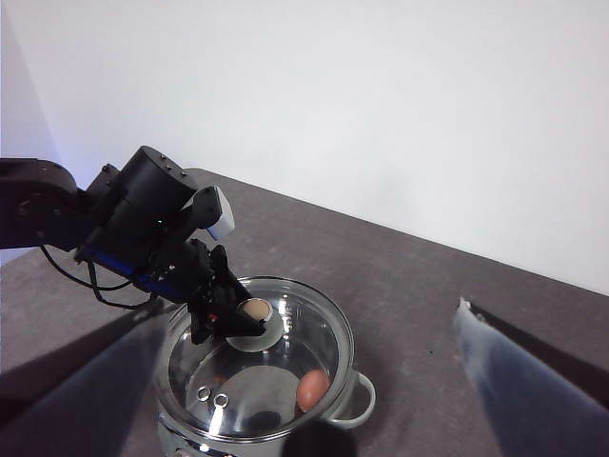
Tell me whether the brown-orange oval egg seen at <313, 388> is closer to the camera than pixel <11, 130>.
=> yes
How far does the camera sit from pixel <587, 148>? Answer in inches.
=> 27 inches
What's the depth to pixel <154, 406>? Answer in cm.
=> 60 centimeters
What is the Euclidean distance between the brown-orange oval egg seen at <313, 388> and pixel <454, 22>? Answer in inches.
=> 23 inches
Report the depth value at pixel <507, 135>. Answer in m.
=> 0.73 meters
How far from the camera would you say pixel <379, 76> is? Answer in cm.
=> 79 centimeters
